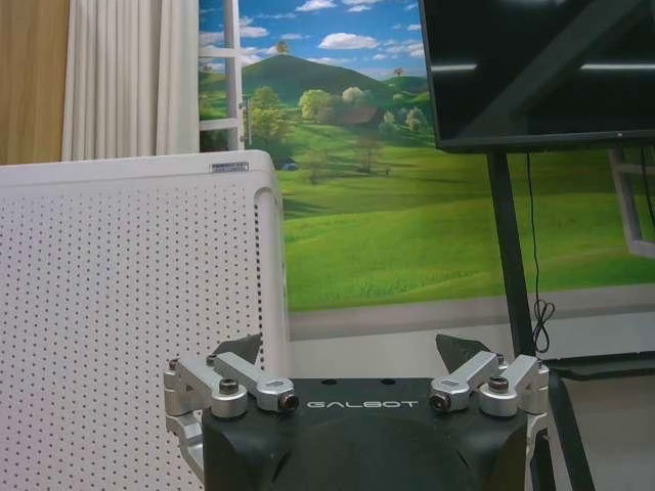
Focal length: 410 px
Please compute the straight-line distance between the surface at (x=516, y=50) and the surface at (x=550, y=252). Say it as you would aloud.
Fifty-eight centimetres
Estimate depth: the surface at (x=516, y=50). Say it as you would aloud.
One hundred four centimetres
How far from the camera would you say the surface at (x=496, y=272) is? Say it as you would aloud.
One hundred twenty-one centimetres
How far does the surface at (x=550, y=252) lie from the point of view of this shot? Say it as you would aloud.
One hundred twenty-two centimetres
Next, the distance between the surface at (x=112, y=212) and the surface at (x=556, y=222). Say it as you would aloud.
One hundred twenty centimetres
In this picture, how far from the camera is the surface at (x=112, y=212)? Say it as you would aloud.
Seventy centimetres
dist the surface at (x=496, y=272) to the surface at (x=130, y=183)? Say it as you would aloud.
One hundred one centimetres
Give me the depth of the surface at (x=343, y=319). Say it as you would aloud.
One hundred eighteen centimetres
